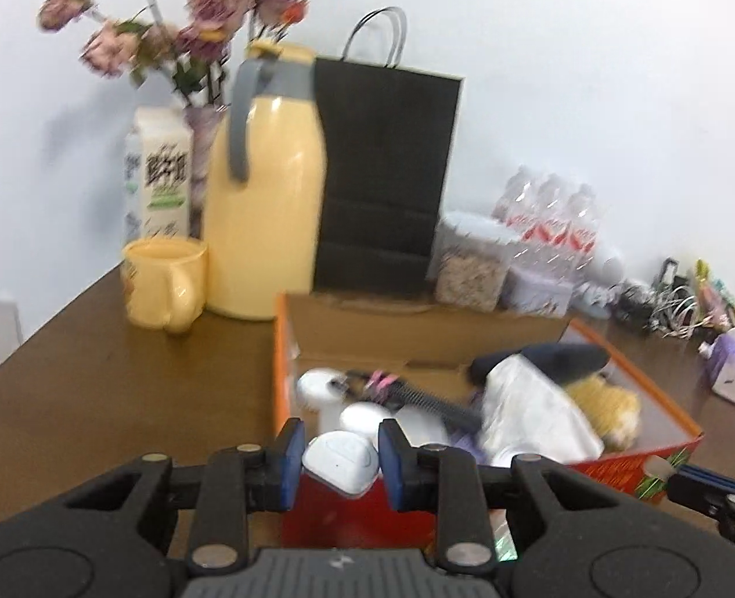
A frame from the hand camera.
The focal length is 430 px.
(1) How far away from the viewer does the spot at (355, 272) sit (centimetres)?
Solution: about 62.1 cm
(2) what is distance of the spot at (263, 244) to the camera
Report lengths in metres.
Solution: about 0.456 m
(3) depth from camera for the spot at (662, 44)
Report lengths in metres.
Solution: about 0.604 m
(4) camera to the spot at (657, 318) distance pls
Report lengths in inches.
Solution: about 28.9 in
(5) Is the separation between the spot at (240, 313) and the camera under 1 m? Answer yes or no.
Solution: yes
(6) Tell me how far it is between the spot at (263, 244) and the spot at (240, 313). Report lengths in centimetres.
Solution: about 8.5 cm
